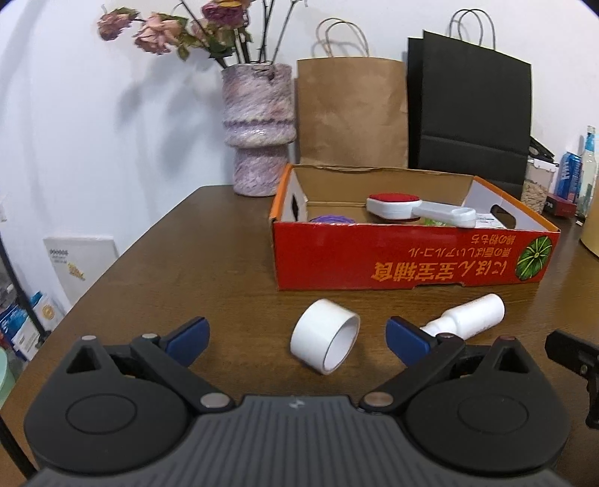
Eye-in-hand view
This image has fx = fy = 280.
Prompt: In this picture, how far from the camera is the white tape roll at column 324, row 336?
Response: 15.8 centimetres

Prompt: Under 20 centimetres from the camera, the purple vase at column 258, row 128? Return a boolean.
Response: false

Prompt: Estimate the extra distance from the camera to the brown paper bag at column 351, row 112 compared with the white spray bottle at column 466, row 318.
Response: 27.7 centimetres

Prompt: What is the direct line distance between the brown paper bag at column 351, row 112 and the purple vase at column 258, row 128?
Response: 17.3 centimetres

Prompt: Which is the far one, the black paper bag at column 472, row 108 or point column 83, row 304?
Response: the black paper bag at column 472, row 108

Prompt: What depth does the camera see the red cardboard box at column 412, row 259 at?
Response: 23.8 centimetres

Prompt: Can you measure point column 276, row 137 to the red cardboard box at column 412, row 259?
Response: 31.8 centimetres

